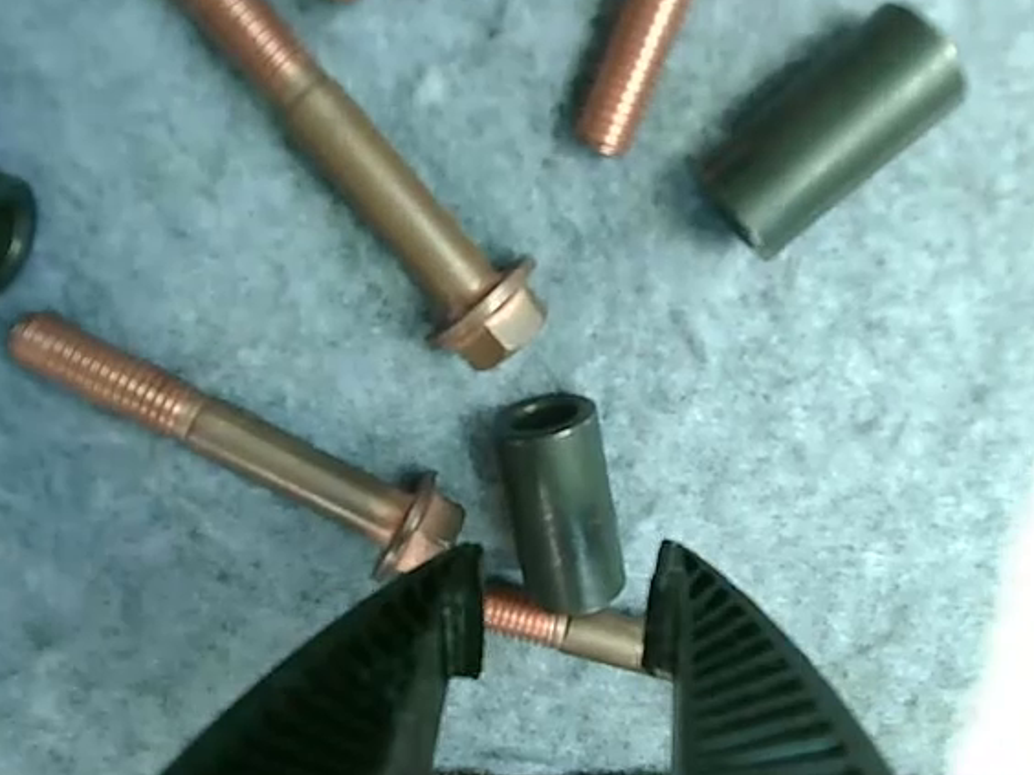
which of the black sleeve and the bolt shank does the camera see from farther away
The bolt shank
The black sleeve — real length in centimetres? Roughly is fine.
4 cm
